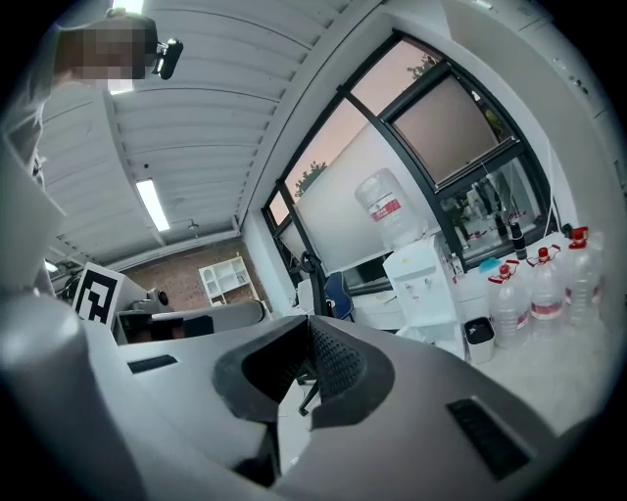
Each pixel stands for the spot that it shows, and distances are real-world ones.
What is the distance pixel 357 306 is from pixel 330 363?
164.5cm

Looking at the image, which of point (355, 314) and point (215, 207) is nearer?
point (355, 314)

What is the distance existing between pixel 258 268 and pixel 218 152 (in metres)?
2.64

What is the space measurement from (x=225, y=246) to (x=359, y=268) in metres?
3.13

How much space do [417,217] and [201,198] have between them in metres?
2.98

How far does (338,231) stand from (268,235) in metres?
1.75

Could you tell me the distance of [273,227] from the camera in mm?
3162

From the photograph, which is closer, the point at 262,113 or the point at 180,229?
the point at 262,113

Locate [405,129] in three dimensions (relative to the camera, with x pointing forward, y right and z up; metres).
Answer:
(0.990, 0.844, 1.048)

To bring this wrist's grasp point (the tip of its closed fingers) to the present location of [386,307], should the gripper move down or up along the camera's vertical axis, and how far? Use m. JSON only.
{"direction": "down", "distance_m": 0.527}

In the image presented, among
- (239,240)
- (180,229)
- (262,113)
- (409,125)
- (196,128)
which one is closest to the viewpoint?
(409,125)

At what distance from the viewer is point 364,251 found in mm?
1701

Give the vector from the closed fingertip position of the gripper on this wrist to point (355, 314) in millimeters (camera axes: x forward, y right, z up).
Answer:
(1451, 508, -725)

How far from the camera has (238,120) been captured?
137.2 centimetres

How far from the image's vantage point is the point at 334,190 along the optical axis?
69.84 inches

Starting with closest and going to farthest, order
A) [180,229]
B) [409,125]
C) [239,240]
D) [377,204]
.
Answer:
[377,204] → [409,125] → [180,229] → [239,240]

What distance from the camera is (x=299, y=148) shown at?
1.96m

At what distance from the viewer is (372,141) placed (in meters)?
1.22

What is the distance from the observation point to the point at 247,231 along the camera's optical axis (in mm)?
3404

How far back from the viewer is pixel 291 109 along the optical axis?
135.6 cm

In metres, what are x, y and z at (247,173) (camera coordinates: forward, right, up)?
(2.333, -1.114, 1.274)

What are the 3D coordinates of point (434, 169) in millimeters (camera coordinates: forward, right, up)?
(956, 1046, 649)

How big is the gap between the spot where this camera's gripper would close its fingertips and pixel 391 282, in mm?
847

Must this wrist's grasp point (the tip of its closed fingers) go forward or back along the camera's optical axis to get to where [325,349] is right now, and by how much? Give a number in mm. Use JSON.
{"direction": "back", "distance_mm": 22}

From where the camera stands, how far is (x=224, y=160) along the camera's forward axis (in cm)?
181.9

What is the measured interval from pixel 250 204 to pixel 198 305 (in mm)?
2467

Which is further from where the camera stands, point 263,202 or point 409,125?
point 263,202
